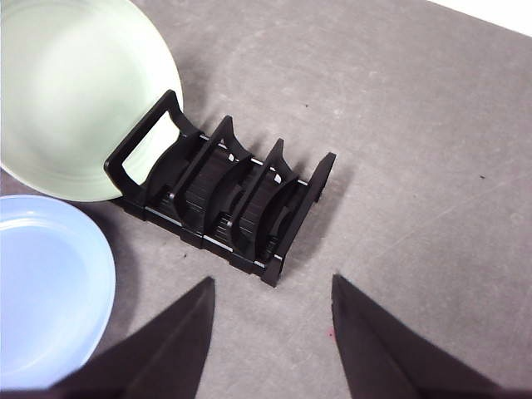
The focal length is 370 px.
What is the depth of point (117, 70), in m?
0.38
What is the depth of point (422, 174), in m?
0.44
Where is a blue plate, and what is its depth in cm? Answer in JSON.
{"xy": [56, 257], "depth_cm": 35.5}
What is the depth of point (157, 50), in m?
0.39
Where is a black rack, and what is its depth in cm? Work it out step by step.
Location: (238, 207)
Endpoints: (129, 133), (303, 220)
Span in the image = sqrt((303 - 129)^2 + (220 - 133)^2) = 195 px
Real span ≈ 17.5 cm
Distance from the camera = focal length * real span / span in the image = 370 * 17.5 / 195 = 33.2 cm
